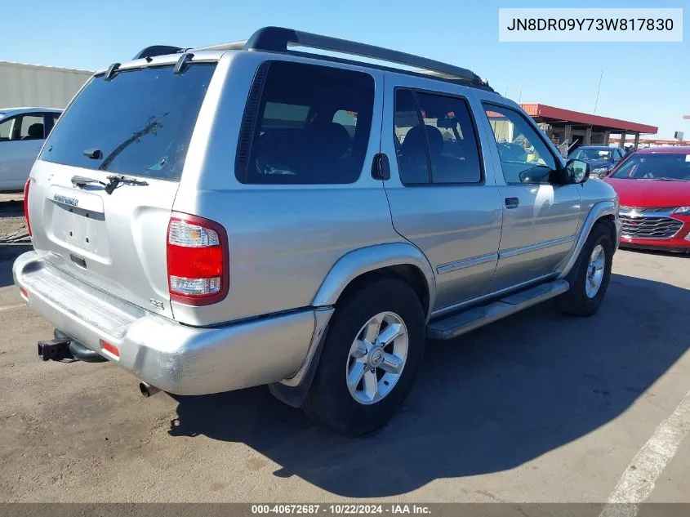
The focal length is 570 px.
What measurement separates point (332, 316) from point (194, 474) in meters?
1.03

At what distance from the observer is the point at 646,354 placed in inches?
179

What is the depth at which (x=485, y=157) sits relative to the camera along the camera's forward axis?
389 centimetres

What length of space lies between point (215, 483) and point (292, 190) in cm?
145

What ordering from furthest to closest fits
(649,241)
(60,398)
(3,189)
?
1. (3,189)
2. (649,241)
3. (60,398)

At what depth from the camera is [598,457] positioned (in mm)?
3053

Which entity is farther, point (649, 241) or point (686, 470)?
point (649, 241)

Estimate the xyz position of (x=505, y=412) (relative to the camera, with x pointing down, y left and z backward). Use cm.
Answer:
(95, -99, -349)

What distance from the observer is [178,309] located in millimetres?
2381

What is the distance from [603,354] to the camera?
178 inches

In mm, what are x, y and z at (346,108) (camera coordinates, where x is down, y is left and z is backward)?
(-799, -9, -3008)

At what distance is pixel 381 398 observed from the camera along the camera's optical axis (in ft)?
10.5

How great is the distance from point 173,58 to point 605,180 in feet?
28.6

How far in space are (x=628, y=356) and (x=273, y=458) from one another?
3037 millimetres

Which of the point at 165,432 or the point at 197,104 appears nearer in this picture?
the point at 197,104

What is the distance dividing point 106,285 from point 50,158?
103 cm

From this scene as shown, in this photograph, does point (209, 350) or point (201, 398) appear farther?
point (201, 398)

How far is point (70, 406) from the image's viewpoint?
3367 mm

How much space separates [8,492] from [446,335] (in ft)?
7.97

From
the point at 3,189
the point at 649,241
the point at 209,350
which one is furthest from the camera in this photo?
the point at 3,189

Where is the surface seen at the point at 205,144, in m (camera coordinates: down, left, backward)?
(-0.48, 0.59, -2.40)

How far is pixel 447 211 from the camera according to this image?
11.2 ft

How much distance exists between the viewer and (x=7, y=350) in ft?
13.5
